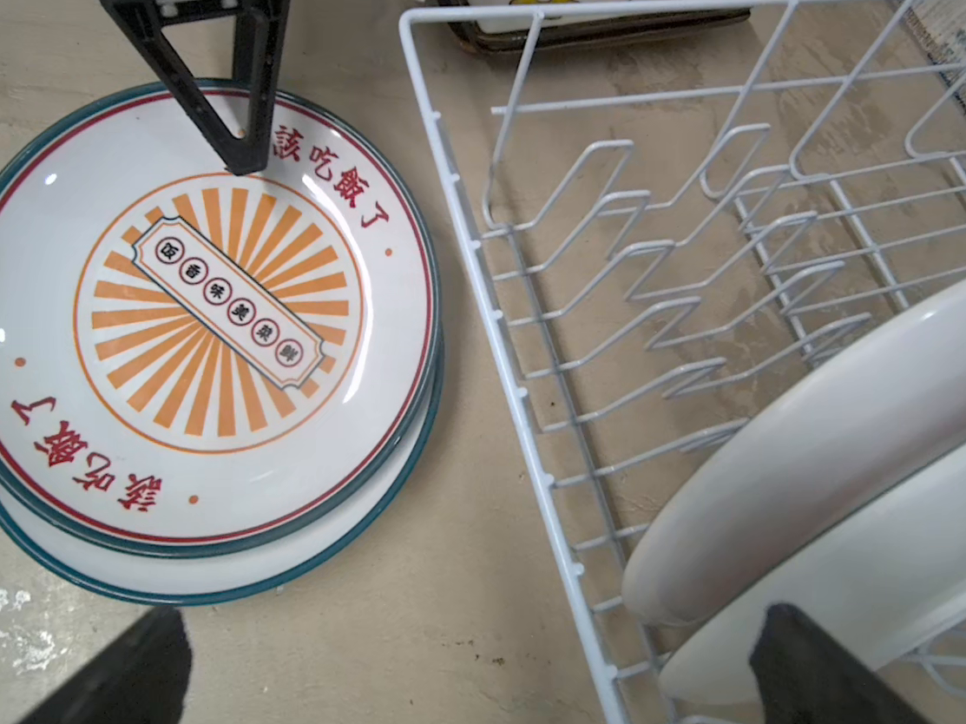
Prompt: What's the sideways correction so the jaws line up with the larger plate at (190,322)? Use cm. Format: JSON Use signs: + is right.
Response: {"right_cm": -13}

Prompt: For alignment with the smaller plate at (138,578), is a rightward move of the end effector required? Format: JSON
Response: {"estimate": false}

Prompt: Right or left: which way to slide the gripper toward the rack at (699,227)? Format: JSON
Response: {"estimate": "right"}

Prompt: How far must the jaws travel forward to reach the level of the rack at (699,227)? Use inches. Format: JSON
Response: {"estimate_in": 11}

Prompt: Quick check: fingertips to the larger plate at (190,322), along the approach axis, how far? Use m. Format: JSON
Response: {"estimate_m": 0.18}

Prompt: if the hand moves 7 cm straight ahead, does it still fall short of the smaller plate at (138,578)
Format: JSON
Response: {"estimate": true}

